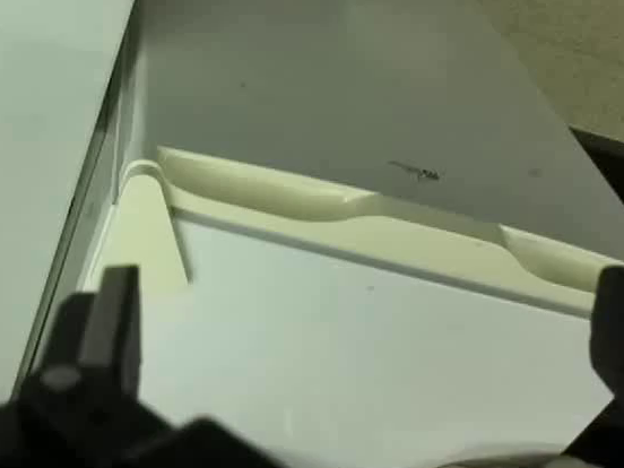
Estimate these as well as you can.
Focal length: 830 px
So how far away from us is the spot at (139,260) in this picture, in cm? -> 60.1
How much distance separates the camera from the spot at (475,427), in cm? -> 76.4
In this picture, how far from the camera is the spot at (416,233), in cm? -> 62.2
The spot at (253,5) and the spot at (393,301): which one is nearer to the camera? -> spot at (393,301)
